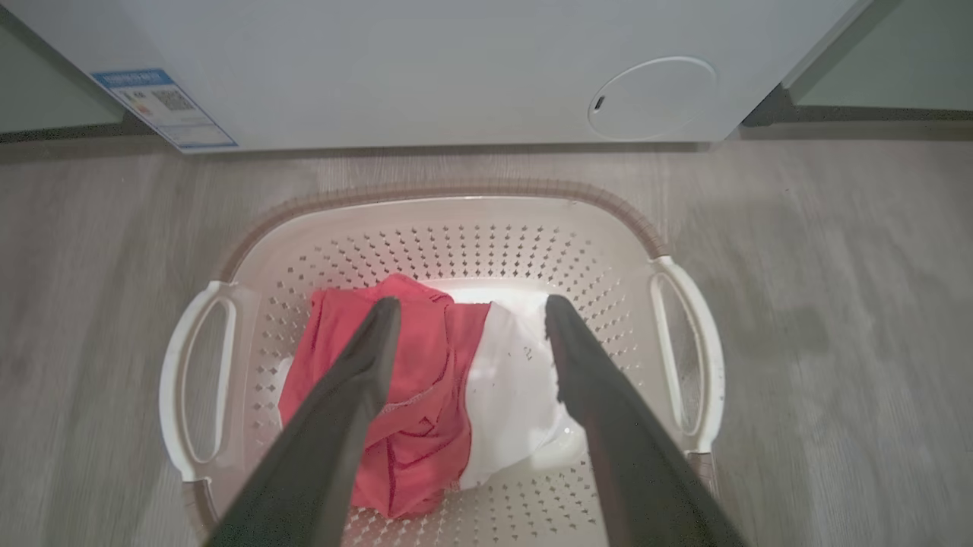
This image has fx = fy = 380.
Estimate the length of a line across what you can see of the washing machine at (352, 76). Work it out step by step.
True size: about 63.8 cm
Edge pixels: (87, 76), (798, 76)
Apparent size = 798 - 87 = 711 px
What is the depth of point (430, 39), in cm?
28.1
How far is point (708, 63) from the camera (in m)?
0.30
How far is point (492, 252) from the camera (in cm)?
33.6
